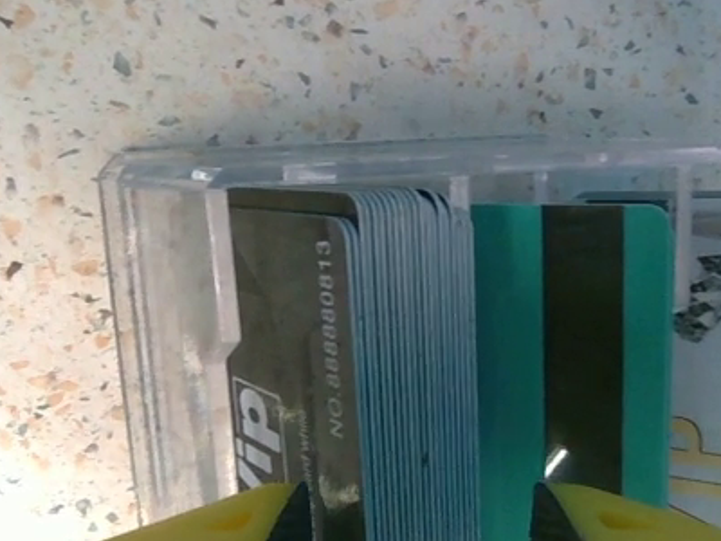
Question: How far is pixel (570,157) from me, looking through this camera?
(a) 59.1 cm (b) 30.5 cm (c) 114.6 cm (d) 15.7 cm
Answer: d

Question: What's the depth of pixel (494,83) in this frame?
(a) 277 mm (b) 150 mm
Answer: b

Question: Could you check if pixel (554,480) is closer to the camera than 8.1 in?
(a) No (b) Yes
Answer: b

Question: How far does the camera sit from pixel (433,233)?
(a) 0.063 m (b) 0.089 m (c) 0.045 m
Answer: b

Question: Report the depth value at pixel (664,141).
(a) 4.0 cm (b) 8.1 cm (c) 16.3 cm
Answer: c

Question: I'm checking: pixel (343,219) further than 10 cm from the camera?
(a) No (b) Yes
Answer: a

